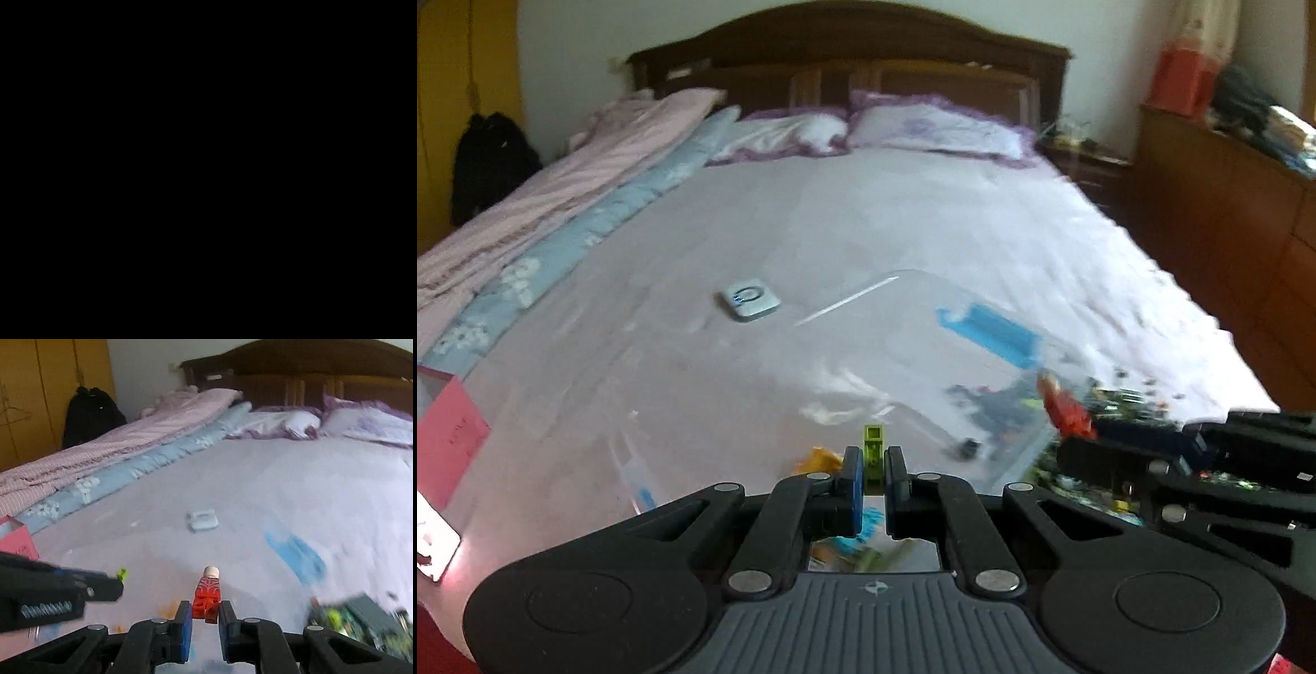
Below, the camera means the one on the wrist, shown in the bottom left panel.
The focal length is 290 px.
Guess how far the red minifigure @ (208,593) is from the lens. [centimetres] Roughly 14.7 cm.
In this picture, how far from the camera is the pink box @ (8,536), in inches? Roughly 21.6 in.
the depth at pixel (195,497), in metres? Roughly 0.836 m.
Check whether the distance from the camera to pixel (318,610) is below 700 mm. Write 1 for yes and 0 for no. 1
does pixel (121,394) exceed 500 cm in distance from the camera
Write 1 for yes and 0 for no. 0
